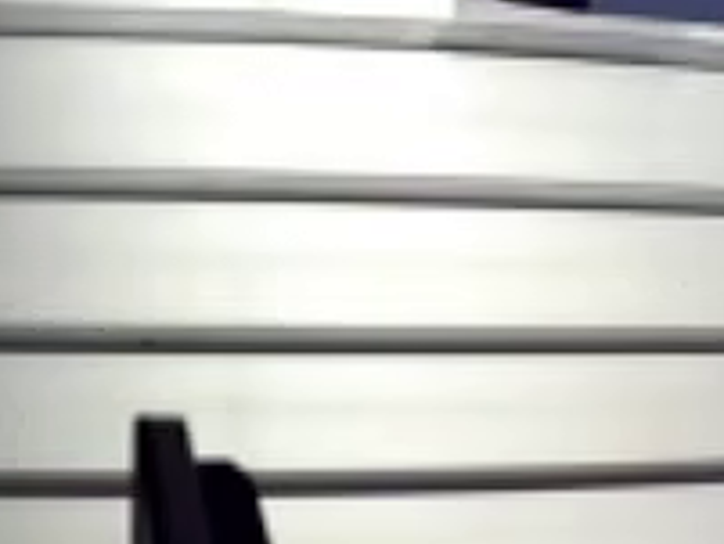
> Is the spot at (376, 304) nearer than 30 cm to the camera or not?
no
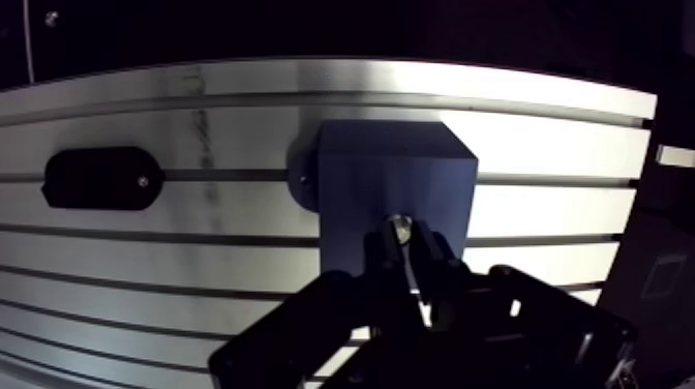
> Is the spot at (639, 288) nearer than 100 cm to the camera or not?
no
